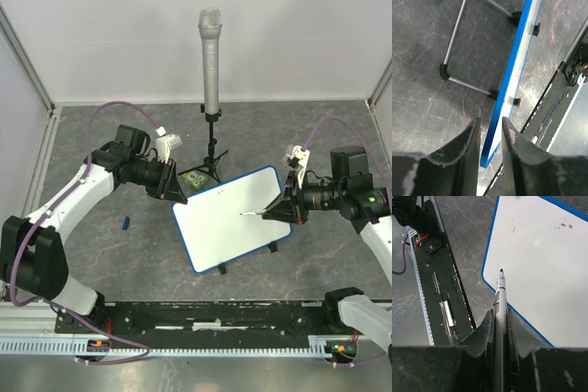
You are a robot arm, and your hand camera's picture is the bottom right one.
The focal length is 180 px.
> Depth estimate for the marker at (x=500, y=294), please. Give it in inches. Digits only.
6
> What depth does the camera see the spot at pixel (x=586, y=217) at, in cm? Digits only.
20
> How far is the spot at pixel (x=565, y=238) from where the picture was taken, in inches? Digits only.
9
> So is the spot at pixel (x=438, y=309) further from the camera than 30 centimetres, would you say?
Yes.
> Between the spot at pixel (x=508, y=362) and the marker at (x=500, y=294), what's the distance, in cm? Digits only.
6
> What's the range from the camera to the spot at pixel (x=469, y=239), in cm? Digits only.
49
